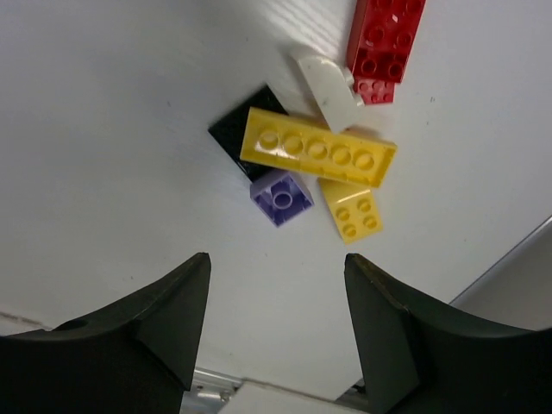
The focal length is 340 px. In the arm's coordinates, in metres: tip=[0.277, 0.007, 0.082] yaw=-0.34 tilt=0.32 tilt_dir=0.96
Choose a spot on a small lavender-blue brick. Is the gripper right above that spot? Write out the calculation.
Small lavender-blue brick: at (280, 194)
Going straight down, the gripper lands at: (264, 172)
Offset right in the picture ≈ 0.011 m
Offset up in the picture ≈ -0.015 m
Picture right, in the arm's axes = (cos(yaw), sin(yaw)) = (cos(-0.34), sin(-0.34)) = (0.943, -0.333)
Picture up, in the arm's axes = (-sin(yaw), cos(yaw)) = (0.333, 0.943)
Move = offset right × picture right + offset up × picture up = 0.011 × (0.943, -0.333) + (-0.015) × (0.333, 0.943) = (0.005, -0.018) m
Goal = tip + move = (0.277, 0.007) + (0.005, -0.018) = (0.282, -0.011) m
Distance to move = √(0.005² + (-0.018)²) = 0.019 m
Lined up (within 0.02 m)? 0.019 < 0.02, so yes
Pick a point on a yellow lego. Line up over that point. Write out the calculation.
Yellow lego: at (280, 141)
Going straight down, the gripper lands at: (264, 172)
Offset right in the picture ≈ 0.010 m
Offset up in the picture ≈ 0.024 m
Picture right, in the arm's axes = (cos(yaw), sin(yaw)) = (cos(-0.34), sin(-0.34)) = (0.943, -0.333)
Picture up, in the arm's axes = (-sin(yaw), cos(yaw)) = (0.333, 0.943)
Move = offset right × picture right + offset up × picture up = 0.010 × (0.943, -0.333) + 0.024 × (0.333, 0.943) = (0.017, 0.019) m
Goal = tip + move = (0.277, 0.007) + (0.017, 0.019) = (0.294, 0.026) m
Distance to move = √(0.017² + 0.019²) = 0.025 m
Lined up to begin with (within 0.02 m)? 0.025 ≥ 0.02, so no
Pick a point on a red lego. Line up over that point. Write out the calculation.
Red lego: at (384, 29)
Going straight down, the gripper lands at: (264, 172)
Offset right in the picture ≈ 0.065 m
Offset up in the picture ≈ 0.084 m
Picture right, in the arm's axes = (cos(yaw), sin(yaw)) = (cos(-0.34), sin(-0.34)) = (0.943, -0.333)
Picture up, in the arm's axes = (-sin(yaw), cos(yaw)) = (0.333, 0.943)
Move = offset right × picture right + offset up × picture up = 0.065 × (0.943, -0.333) + 0.084 × (0.333, 0.943) = (0.089, 0.058) m
Goal = tip + move = (0.277, 0.007) + (0.089, 0.058) = (0.366, 0.065) m
Distance to move = √(0.089² + 0.058²) = 0.106 m
Lined up to begin with (within 0.02 m)? 0.106 ≥ 0.02, so no
